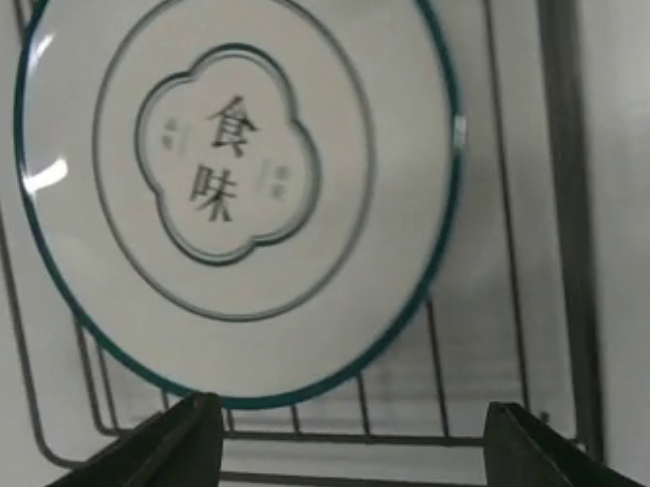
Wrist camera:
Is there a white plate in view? Yes.
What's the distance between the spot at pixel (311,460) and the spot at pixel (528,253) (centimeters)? ~12.4 cm.
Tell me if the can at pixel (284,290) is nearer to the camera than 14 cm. Not in frame.
